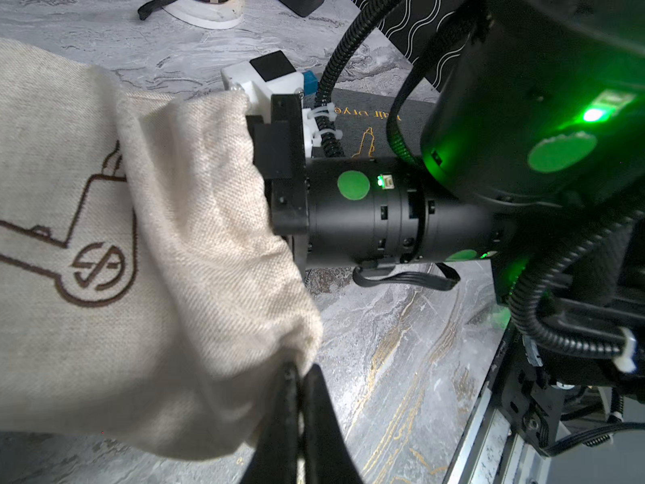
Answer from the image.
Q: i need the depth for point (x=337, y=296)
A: 28.0 centimeters.
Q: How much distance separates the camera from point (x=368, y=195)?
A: 12.1 centimeters.
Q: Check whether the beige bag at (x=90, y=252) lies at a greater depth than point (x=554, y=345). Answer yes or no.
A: No.
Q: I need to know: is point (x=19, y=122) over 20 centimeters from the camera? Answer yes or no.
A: No.
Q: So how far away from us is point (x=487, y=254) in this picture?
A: 13.8 centimeters.
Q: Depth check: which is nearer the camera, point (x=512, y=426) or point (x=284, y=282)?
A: Point (x=284, y=282).
